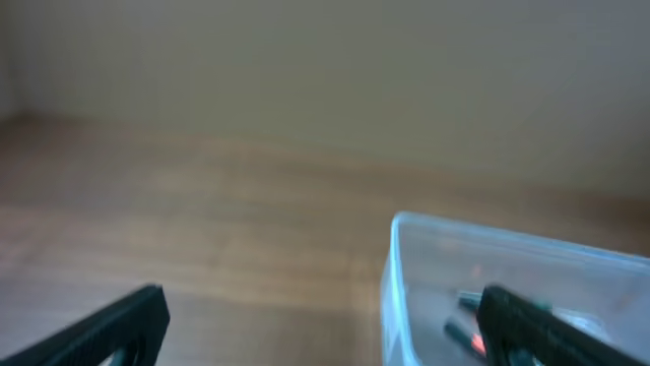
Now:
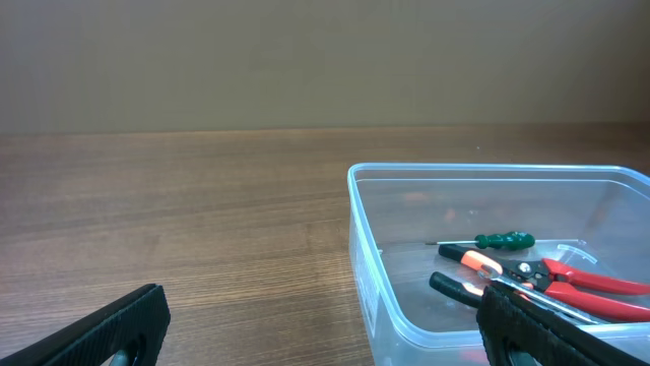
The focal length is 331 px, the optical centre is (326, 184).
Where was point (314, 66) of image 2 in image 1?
[380, 104]
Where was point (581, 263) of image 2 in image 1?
hidden
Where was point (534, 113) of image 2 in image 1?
[591, 176]
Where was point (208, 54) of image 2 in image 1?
[290, 82]
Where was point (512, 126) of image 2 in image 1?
[564, 186]
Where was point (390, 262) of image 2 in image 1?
[415, 302]
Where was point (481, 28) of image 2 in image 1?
[548, 91]
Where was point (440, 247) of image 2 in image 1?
[460, 299]
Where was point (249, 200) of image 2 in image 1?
[303, 219]
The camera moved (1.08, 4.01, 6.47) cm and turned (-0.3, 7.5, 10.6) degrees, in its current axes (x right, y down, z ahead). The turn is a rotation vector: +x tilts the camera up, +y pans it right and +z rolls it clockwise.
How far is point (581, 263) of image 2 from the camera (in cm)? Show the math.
Same point in image 1: hidden, so can't triangulate
Estimated depth: about 36.5 cm
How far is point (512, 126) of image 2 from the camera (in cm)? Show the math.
Same point in image 1: (564, 186)
Lens distortion: small
Without the rotation = (564, 186) rotated by (0.3, -7.5, -10.6) degrees = (500, 148)
Shift in y = 148 - 126 = 22 px
Pixels from centre = 148 - 184 = -36 px
Depth = (focal length * move down - pixels from centre * move ahead) / shift = (331 * 4.01 - (-36) * 6.47) / 22 = (1327.31 - (-232.92)) / 22 = 1560.23 / 22 = 70.9 cm
